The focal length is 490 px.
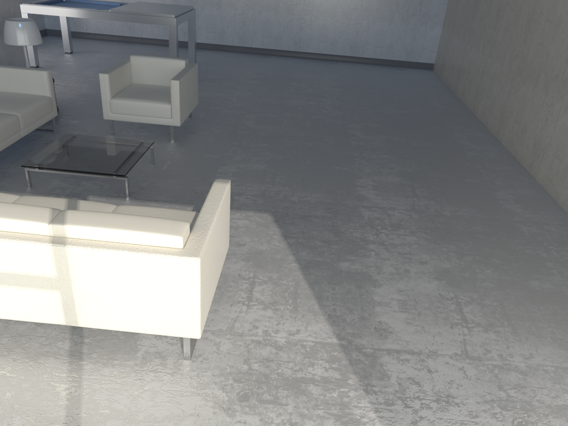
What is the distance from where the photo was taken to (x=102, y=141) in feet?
13.6

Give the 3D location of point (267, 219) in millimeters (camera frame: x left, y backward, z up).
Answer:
(118, -3559, -50)

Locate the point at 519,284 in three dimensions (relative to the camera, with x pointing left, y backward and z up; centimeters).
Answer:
(-147, -307, -45)

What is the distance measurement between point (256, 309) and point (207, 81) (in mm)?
4945

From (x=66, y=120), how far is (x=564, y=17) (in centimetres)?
487

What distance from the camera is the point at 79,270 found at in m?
2.08

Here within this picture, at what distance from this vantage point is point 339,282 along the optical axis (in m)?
2.95

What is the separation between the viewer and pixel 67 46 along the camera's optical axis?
306 inches

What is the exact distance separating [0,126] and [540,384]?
13.2ft

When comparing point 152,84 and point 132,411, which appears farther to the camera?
point 152,84

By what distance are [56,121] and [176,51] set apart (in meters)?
2.20

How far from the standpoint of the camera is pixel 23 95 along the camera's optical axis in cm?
447

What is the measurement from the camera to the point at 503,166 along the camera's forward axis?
4.86m

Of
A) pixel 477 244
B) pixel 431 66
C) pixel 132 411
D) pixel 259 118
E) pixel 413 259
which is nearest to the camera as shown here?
pixel 132 411

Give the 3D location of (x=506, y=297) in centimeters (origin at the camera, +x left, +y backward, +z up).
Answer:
(-133, -294, -51)

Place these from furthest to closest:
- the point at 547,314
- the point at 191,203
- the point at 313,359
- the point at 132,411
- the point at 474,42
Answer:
the point at 474,42
the point at 191,203
the point at 547,314
the point at 313,359
the point at 132,411

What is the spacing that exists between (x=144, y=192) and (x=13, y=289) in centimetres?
171

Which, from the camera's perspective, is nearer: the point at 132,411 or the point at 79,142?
the point at 132,411

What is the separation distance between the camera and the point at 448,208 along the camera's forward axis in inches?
155

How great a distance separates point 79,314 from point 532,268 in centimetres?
276

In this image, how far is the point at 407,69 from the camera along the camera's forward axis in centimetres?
876

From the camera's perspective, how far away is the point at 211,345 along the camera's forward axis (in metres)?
2.41

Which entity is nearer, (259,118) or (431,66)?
(259,118)
